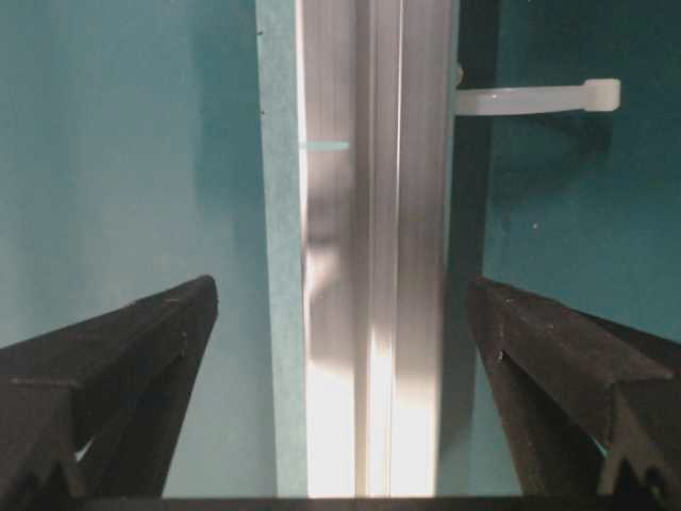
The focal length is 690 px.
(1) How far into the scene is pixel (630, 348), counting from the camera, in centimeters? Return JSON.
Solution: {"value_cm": 10.1}
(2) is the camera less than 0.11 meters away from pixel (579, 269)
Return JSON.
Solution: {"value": false}
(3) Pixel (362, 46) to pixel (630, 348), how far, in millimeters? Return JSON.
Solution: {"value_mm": 73}
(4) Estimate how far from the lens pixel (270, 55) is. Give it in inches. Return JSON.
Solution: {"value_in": 7.1}
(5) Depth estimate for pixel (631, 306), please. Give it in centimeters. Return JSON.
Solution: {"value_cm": 21.0}
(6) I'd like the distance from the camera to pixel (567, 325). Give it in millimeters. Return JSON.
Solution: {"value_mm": 115}
